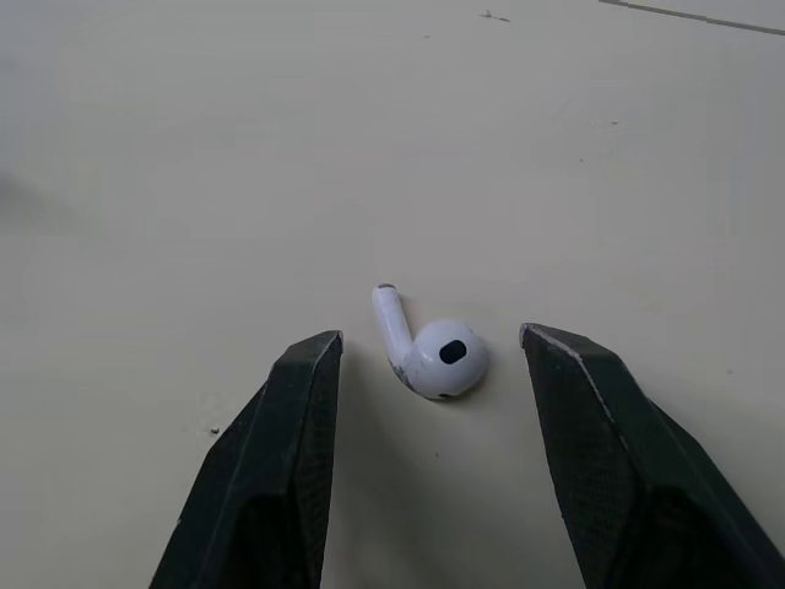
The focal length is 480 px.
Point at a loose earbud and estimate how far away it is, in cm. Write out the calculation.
Position in the image: (429, 351)
Endpoints: (380, 326), (481, 380)
Apparent size = √((481 − 380)² + (380 − 326)²) = 115 px
Physical size ≈ 2.5 cm
Depth = focal length × physical size / apparent size = 480 × 2.5 / 115 = 10.4 cm
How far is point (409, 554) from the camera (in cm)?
8.4
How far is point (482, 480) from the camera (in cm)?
9.1
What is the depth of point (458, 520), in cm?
8.7
